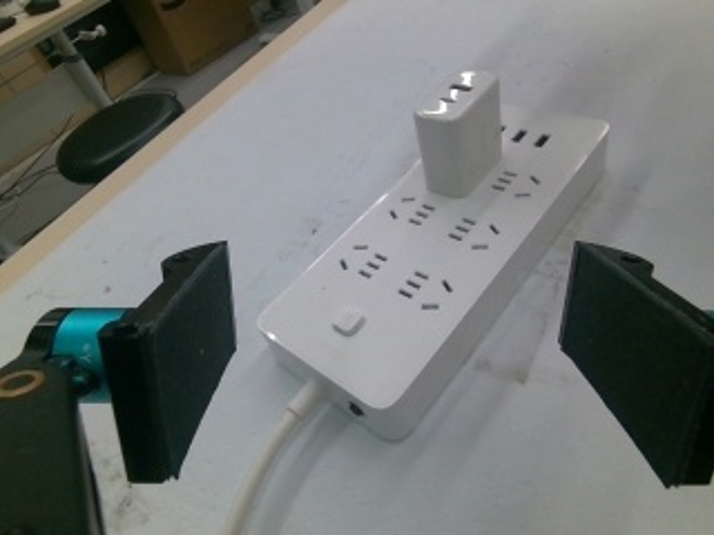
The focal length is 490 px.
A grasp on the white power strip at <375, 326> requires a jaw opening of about 3.6 in.
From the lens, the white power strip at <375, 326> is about 8.6 in away.
